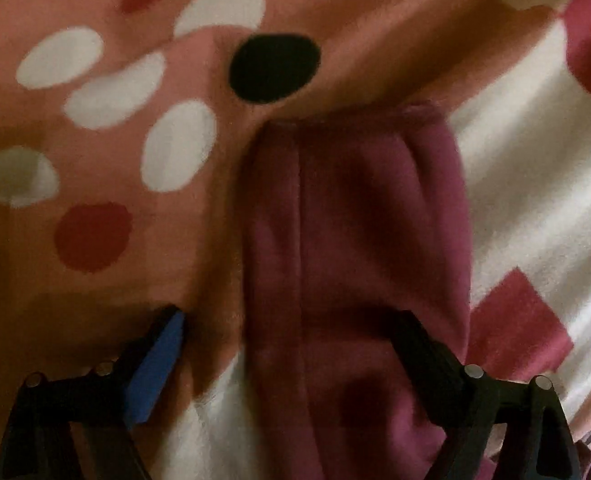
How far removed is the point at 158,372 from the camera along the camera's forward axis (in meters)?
0.081

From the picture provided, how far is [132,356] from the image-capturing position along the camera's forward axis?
7.3cm

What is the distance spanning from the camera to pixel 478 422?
0.171ft

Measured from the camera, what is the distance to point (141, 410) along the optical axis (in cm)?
6.2

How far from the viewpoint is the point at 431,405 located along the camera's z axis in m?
0.073

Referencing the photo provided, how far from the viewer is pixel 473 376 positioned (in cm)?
6.9

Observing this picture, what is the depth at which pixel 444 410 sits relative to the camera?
6.5cm
